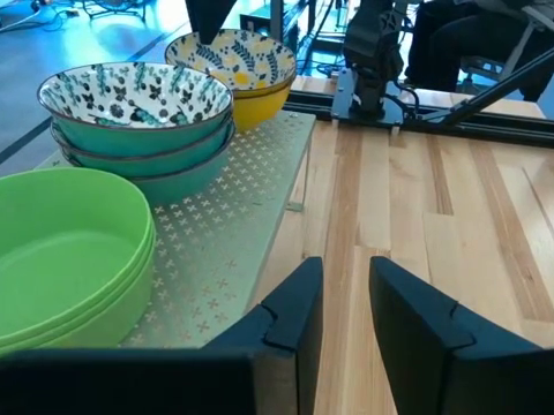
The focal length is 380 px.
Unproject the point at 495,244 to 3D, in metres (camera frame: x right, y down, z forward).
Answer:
(0.279, 0.048, 0.450)

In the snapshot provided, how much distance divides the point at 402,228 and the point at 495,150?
0.929 feet

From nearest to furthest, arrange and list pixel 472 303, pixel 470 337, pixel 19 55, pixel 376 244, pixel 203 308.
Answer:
pixel 470 337, pixel 203 308, pixel 472 303, pixel 376 244, pixel 19 55

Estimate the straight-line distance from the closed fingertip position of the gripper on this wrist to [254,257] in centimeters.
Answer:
16.1

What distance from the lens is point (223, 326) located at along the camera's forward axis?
225 mm

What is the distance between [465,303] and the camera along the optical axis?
1.273 ft

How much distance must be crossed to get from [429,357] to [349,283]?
361 millimetres

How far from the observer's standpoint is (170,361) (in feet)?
0.118

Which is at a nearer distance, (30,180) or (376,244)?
(30,180)

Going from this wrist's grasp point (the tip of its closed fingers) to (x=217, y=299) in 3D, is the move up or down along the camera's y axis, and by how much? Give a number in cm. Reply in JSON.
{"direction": "down", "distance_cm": 3.8}

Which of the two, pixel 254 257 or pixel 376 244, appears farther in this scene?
pixel 376 244

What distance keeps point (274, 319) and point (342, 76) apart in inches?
29.31

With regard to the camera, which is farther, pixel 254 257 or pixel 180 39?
pixel 180 39

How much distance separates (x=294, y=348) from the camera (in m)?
0.058

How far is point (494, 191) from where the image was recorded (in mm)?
529

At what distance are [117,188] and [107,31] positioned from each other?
12.829ft

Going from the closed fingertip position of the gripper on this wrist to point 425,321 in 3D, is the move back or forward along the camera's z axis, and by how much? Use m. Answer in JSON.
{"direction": "back", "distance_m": 0.043}

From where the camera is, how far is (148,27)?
11.905 ft

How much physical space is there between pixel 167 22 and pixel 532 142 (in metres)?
3.799

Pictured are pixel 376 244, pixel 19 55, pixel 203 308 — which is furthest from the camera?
pixel 19 55

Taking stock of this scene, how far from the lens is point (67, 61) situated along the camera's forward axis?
3.012m

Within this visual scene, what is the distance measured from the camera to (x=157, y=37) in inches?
134.61

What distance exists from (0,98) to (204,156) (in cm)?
292.3

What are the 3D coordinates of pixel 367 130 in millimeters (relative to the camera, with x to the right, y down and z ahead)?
(163, -138, 659)

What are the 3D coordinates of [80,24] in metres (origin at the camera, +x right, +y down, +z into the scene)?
(-1.812, -1.696, 3.649)

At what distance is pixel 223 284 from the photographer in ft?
0.814

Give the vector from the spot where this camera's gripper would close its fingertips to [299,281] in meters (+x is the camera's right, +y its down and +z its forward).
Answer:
(-0.016, -0.003, -0.021)
